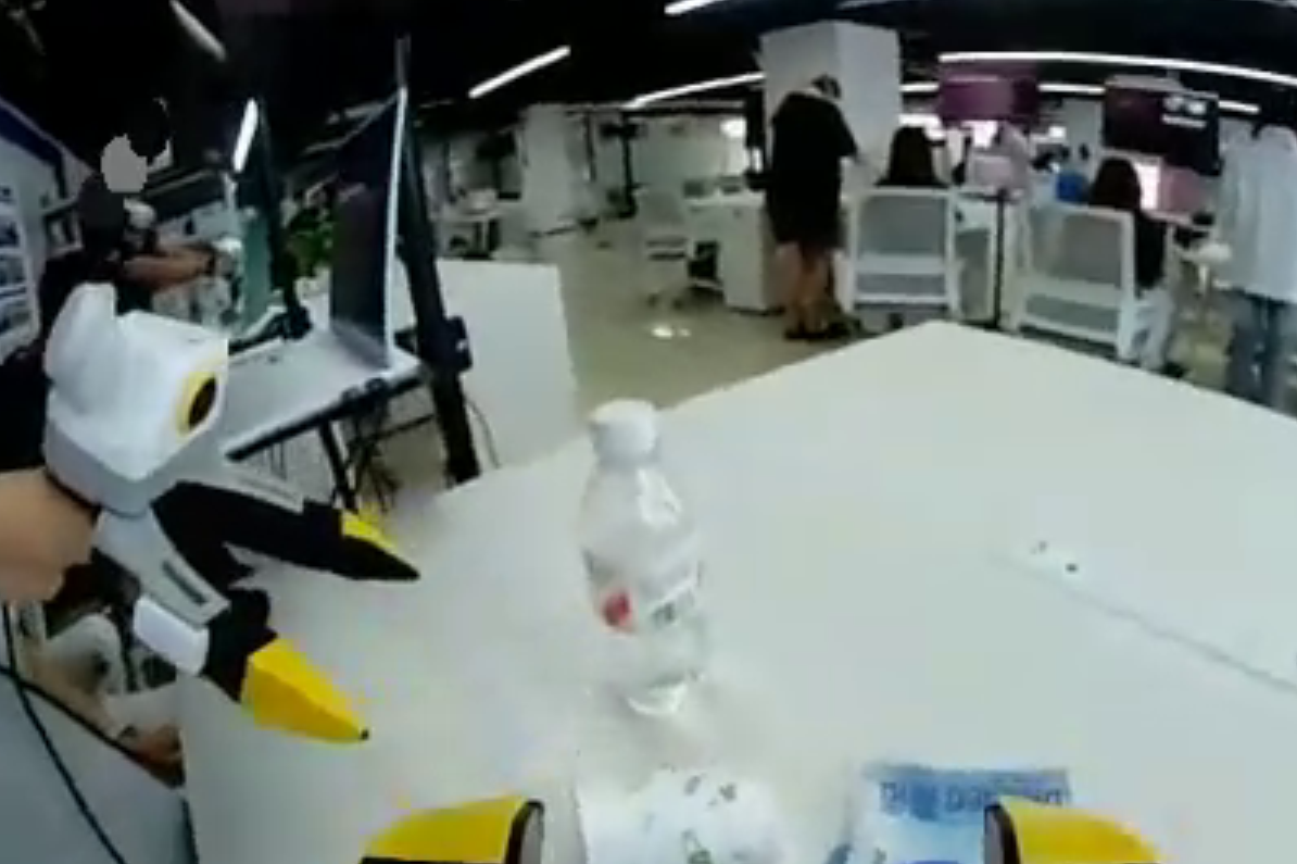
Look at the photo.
(1) Laying a cloth over one half of the frame, left or right, which half leaves the white power strip covered?
Solution: right
(2) Does the white power strip fall inside the left half of the frame?
Solution: no
